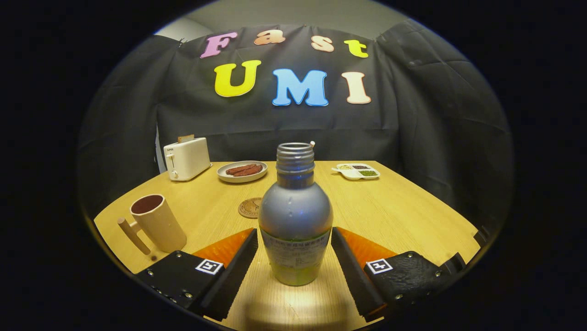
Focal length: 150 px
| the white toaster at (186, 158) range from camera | 49.5 cm |
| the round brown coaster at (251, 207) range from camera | 33.0 cm |
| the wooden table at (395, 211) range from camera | 29.4 cm |
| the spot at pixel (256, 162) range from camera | 62.5 cm |
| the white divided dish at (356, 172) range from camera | 53.3 cm |
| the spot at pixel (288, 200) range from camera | 10.5 cm |
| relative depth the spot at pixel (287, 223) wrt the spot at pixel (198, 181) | -39.7 cm |
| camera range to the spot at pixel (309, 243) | 10.6 cm |
